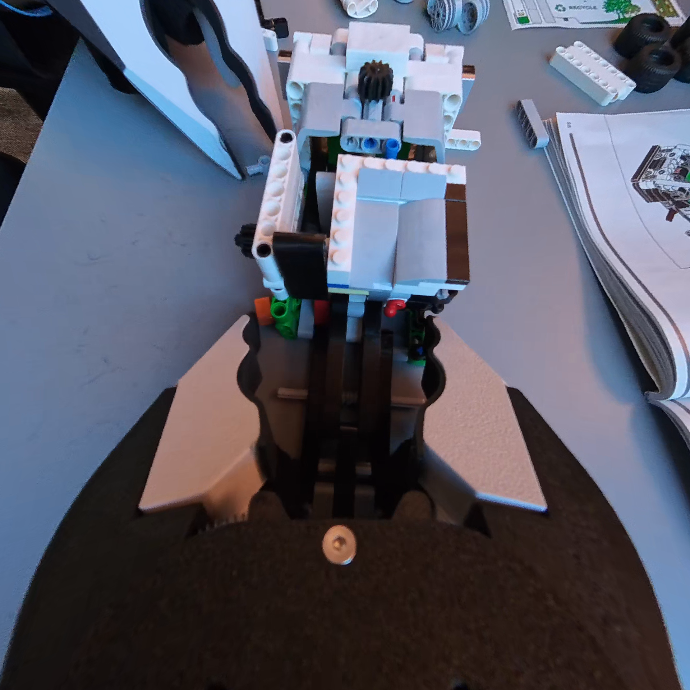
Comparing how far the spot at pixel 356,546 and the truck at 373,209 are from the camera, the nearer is the spot at pixel 356,546.
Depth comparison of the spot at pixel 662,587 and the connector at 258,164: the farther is the connector at 258,164.
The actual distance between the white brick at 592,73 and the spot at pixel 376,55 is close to 20 cm.
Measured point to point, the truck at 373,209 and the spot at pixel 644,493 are 18 cm apart.
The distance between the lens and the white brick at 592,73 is 20 cm.
